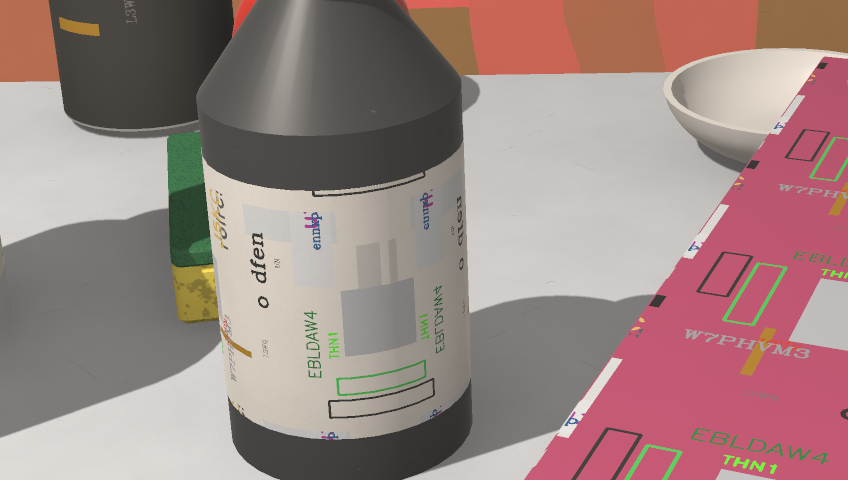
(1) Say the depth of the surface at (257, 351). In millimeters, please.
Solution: I'd estimate 414 millimetres.
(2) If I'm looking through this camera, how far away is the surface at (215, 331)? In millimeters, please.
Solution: Roughly 505 millimetres.
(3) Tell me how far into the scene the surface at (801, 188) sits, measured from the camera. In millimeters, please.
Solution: The depth is 442 millimetres.
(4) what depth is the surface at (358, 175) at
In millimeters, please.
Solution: 387 millimetres, roughly.
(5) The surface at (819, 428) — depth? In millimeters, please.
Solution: I'd say 332 millimetres.
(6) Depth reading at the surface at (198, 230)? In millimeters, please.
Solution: Estimated at 511 millimetres.
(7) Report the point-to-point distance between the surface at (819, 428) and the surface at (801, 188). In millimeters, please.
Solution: ~124 millimetres
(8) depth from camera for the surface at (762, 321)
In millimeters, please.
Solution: Close to 374 millimetres.
